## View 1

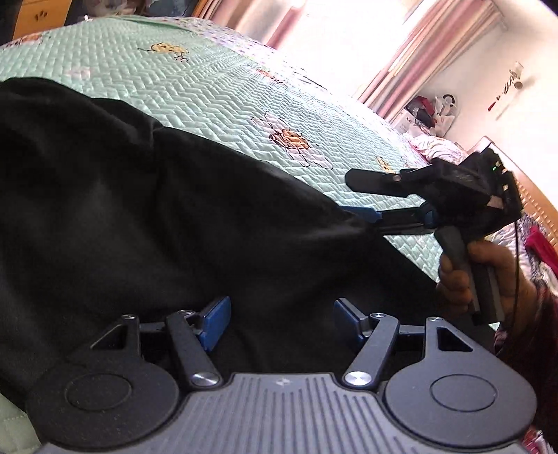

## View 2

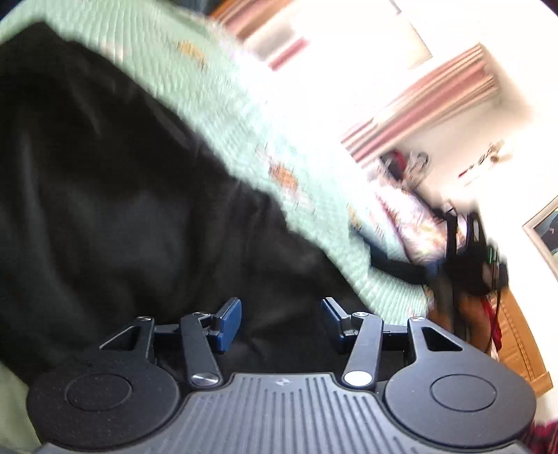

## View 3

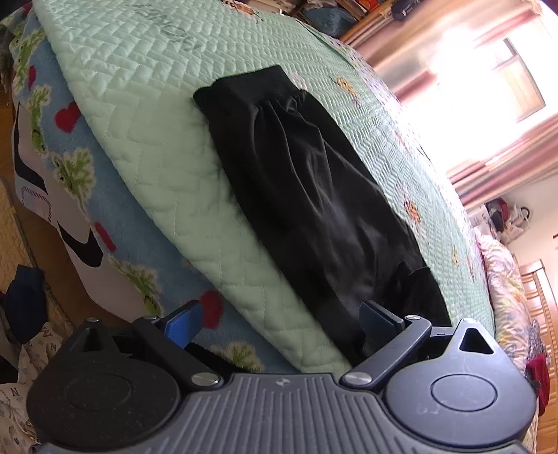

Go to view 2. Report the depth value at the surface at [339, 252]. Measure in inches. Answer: 16 inches.
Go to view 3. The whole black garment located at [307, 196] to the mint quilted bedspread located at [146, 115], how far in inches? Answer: 5 inches.
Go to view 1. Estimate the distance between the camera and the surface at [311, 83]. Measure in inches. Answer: 36 inches.
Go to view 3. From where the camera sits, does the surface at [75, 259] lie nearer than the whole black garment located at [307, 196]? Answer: Nope.
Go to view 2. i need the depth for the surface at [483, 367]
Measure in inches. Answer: 2 inches.
